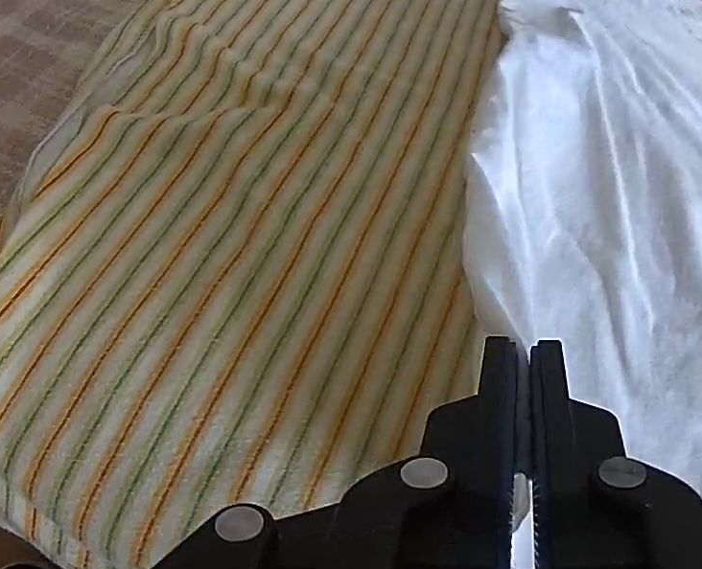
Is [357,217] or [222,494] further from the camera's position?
[357,217]

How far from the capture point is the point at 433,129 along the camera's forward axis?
233mm

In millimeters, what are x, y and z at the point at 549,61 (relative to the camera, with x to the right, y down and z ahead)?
(94, -109, 260)

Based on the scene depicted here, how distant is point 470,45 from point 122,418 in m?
0.23

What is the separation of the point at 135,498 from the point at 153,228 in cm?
8.3

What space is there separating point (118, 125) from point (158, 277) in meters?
0.06

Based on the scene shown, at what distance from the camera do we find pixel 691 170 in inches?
9.94

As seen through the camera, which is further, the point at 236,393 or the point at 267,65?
the point at 267,65

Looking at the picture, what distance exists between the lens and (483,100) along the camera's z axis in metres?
0.22

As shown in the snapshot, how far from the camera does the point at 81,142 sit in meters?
0.19

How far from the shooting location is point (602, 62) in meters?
0.29

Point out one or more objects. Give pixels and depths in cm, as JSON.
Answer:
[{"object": "yellow striped towel", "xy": [248, 196], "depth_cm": 19.7}]

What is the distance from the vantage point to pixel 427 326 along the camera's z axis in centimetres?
18.6

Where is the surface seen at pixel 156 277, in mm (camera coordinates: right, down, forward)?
(-60, -1, 174)

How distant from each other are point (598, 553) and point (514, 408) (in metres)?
0.04

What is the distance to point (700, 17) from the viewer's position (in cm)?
37.2

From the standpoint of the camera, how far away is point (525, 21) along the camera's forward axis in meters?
0.28
